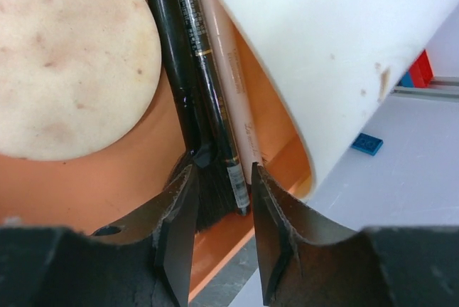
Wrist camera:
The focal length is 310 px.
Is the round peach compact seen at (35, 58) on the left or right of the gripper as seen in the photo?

The lateral correction needed for the round peach compact seen at (35, 58) is to the left.

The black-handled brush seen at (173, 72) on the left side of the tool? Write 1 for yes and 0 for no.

1

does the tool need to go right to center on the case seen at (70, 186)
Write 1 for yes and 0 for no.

0

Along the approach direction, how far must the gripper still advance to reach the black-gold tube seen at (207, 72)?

Moving straight along its axis, the tool tip reaches the level of the black-gold tube seen at (207, 72) after 3.6 cm.

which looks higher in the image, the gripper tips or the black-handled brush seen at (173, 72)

In the image, the black-handled brush seen at (173, 72) appears higher than the gripper tips.

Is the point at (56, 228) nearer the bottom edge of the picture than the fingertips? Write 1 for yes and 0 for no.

1.

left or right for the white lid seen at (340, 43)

With the gripper as reference, the white lid seen at (340, 43) sits to the right.

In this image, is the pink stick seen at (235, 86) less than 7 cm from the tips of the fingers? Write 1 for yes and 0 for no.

1

